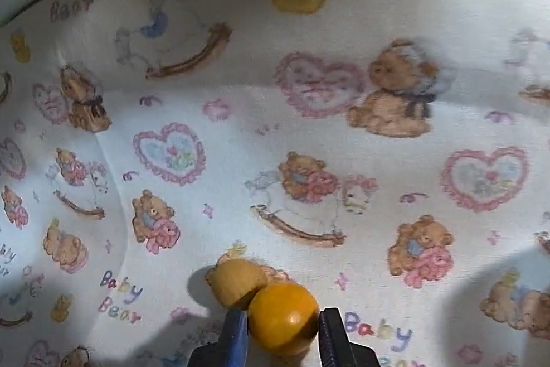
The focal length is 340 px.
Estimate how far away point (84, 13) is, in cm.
9.4
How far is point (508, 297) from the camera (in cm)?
13.1
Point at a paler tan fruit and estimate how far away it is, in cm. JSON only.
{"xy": [234, 280], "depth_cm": 13.8}
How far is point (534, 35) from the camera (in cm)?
6.8
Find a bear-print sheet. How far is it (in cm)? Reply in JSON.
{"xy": [394, 199], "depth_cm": 13.1}
